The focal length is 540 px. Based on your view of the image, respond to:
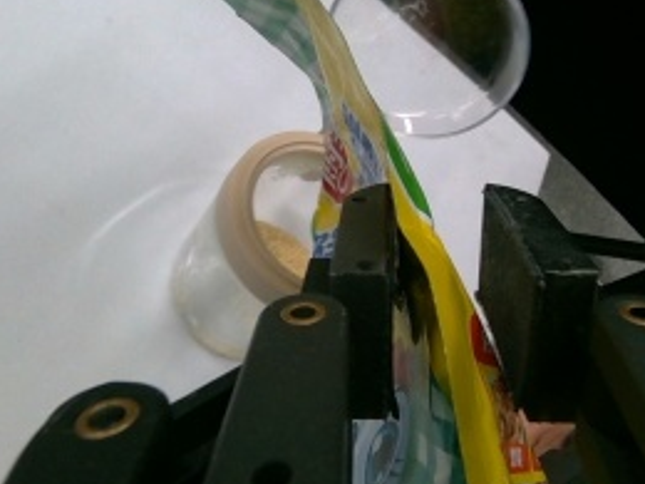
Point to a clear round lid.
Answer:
(430, 38)

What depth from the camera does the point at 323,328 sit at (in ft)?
0.233

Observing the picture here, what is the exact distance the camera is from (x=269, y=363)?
6.6cm

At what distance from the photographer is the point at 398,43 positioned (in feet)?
0.709

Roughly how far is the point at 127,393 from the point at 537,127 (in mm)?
1415

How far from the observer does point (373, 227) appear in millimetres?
92

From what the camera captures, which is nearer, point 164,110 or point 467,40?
point 467,40

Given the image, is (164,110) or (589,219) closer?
(164,110)

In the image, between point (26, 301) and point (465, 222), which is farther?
point (465, 222)

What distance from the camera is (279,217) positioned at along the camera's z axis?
32.0 cm

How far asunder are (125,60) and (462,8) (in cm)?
20.2

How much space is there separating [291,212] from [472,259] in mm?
139

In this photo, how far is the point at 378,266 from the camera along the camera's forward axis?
7.9 centimetres

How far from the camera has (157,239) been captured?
284 millimetres

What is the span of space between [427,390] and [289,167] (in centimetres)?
15.8

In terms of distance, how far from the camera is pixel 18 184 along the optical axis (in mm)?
264

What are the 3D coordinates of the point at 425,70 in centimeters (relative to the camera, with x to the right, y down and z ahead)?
(4.4, -7.2, 22.0)

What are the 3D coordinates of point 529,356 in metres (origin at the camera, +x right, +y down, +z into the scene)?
(0.031, 0.017, 0.077)
